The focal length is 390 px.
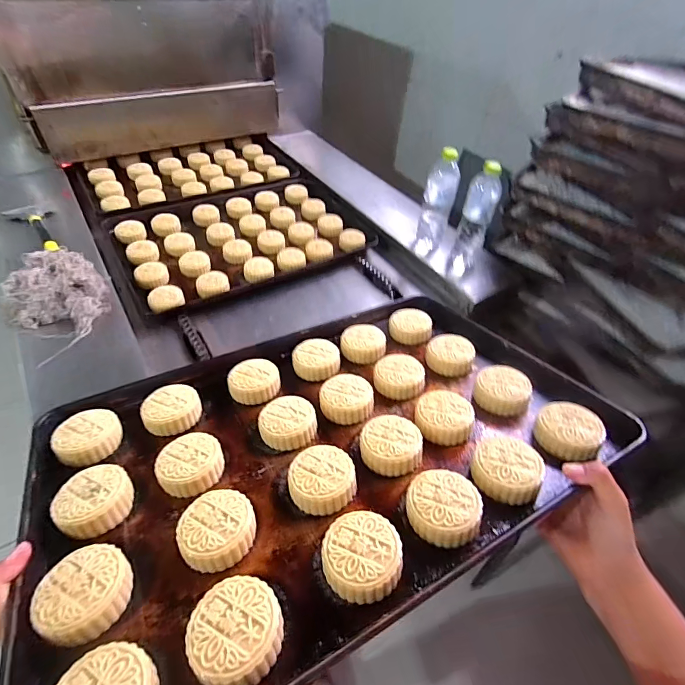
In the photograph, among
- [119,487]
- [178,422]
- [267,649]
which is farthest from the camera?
[178,422]

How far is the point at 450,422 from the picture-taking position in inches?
17.46

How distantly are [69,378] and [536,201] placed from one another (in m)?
1.006

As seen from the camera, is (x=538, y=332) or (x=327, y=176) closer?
(x=538, y=332)

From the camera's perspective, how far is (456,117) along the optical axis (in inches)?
63.10

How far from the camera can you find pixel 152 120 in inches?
47.09

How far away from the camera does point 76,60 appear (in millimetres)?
1014

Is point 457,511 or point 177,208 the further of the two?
point 177,208

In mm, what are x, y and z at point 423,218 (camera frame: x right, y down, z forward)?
(197, -302, 952)

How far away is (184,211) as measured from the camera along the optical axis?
3.408ft

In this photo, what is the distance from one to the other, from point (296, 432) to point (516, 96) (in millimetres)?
1478

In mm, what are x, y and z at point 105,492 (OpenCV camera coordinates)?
(-231, 146, 381)

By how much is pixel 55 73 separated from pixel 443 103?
1.343 meters

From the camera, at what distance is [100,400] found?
20.00 inches

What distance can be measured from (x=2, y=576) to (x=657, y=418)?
117.5 centimetres

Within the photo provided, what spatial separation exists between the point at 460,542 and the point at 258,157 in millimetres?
1265

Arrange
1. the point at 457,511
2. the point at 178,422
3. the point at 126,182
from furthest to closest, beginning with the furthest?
the point at 126,182
the point at 178,422
the point at 457,511

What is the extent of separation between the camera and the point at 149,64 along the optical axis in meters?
1.098

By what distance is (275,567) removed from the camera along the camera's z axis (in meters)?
0.346

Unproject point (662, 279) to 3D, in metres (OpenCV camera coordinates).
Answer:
(0.676, -0.134, 0.828)

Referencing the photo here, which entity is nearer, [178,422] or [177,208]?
[178,422]

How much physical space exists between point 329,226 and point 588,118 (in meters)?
0.606

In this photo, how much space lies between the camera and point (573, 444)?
41.5 centimetres
